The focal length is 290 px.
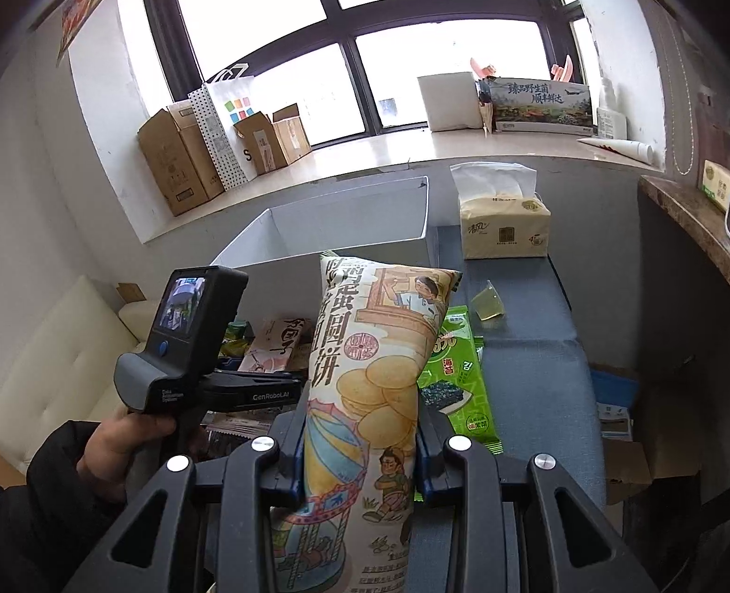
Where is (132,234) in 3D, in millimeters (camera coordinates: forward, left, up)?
(763, 825, 238)

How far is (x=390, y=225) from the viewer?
0.463m

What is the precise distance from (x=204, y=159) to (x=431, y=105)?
736 millimetres

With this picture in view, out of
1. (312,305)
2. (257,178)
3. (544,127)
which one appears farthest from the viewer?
(257,178)

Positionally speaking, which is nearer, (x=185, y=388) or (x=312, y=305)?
(x=185, y=388)

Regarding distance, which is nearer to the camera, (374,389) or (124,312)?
(374,389)

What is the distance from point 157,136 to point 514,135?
1088 millimetres

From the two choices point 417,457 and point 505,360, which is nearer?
point 417,457

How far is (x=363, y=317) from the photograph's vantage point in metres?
0.102

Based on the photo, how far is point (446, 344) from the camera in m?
0.242

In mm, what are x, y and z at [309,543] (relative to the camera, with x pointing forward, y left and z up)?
(57, 15, -68)

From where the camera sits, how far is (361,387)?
84 mm

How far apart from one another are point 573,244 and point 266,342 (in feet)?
1.886

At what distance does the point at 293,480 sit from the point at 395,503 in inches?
1.20

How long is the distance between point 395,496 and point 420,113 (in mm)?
1097

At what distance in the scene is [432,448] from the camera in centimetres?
7.7

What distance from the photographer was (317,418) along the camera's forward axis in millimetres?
80

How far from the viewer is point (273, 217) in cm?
50.0

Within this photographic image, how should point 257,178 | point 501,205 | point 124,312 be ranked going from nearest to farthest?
1. point 501,205
2. point 257,178
3. point 124,312

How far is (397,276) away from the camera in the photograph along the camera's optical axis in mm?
116

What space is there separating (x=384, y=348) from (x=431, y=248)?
224 millimetres

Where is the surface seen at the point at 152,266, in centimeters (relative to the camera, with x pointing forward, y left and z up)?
(84.4, 77.5, 12.6)

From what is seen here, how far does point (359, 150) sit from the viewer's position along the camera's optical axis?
0.718 m
